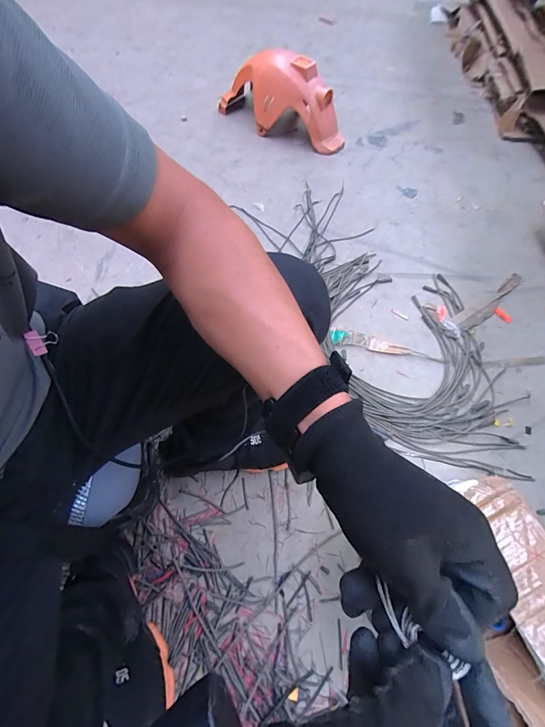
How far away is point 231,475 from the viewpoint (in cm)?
68.4

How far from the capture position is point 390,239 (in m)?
0.973

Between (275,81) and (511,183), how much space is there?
79.9 cm

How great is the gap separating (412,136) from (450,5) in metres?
1.030

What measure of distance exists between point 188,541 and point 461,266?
0.929 m

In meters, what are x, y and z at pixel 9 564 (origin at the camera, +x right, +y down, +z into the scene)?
(-0.241, 0.184, 0.318)

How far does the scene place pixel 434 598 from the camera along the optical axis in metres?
0.182

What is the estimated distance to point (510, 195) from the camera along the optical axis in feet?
3.339

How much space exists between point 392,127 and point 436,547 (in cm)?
144.6

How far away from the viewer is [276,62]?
1.094 metres

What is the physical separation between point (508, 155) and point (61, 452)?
4.824 ft

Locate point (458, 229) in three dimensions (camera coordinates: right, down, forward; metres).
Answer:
(0.530, -0.382, 0.987)

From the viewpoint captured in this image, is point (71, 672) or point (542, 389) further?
point (542, 389)

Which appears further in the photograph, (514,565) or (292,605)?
(292,605)

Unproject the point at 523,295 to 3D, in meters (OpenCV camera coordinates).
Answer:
(0.646, -0.174, 0.892)

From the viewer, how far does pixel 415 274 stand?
36.15 inches

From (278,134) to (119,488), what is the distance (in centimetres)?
120.0

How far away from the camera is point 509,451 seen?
704 mm

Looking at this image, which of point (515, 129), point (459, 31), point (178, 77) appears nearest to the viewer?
point (515, 129)

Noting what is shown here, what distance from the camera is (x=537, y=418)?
2.418ft

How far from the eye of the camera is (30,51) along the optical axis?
16.7 centimetres

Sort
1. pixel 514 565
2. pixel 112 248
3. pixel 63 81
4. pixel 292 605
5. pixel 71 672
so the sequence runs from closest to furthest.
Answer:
pixel 63 81
pixel 71 672
pixel 514 565
pixel 292 605
pixel 112 248

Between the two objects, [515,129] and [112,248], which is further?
[515,129]
